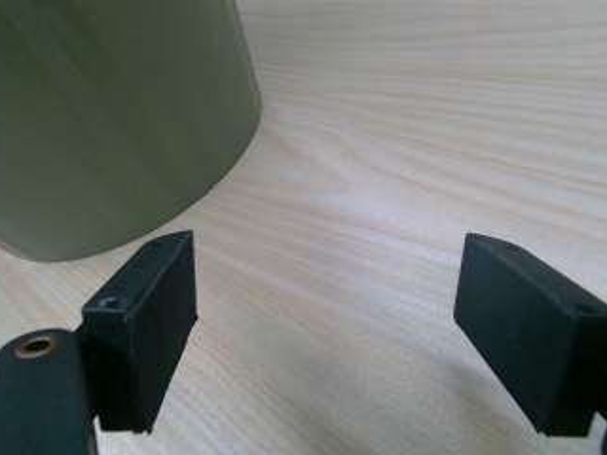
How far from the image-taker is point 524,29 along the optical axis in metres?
0.21

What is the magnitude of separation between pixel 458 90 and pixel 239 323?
0.14 meters

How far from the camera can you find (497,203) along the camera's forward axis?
0.474 feet

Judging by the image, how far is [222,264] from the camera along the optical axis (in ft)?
0.51

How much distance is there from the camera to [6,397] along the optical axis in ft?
0.17

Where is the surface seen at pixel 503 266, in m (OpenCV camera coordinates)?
(0.038, 0.007, 0.080)

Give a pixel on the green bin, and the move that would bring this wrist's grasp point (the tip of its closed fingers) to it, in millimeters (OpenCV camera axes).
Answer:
[65, 114], offset (-80, -43, 16)

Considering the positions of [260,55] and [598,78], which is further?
[260,55]

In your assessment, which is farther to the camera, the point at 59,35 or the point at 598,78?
the point at 598,78

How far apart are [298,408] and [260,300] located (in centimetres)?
3.9

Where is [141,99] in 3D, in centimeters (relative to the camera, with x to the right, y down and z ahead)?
(-5.7, -4.5, 14.2)

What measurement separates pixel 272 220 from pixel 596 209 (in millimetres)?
110

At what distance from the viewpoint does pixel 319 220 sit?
0.521ft

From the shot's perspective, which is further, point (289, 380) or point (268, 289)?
point (268, 289)

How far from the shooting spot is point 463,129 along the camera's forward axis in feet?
0.56

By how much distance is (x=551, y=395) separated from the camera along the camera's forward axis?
0.07m

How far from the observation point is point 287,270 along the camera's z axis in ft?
0.48

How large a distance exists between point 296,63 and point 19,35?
6.15 inches
